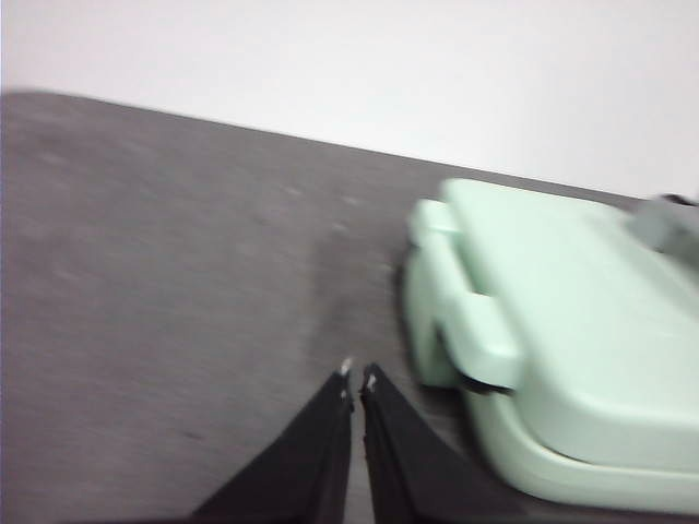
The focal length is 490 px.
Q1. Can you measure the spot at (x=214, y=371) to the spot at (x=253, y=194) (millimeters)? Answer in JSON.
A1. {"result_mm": 254}

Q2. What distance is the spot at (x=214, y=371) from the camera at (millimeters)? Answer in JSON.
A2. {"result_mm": 291}

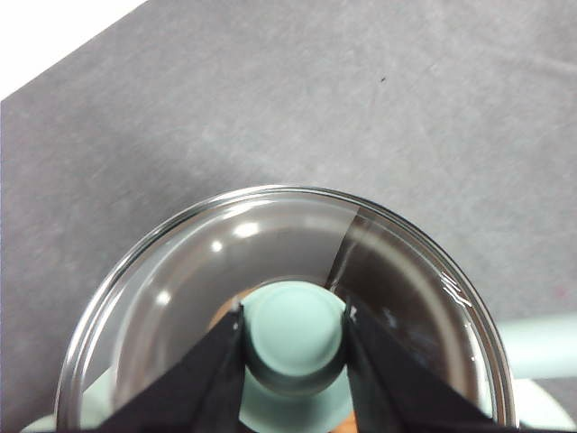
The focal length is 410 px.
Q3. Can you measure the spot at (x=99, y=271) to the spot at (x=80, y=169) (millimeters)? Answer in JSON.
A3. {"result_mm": 108}

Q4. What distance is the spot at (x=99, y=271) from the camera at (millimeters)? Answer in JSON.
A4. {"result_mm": 342}

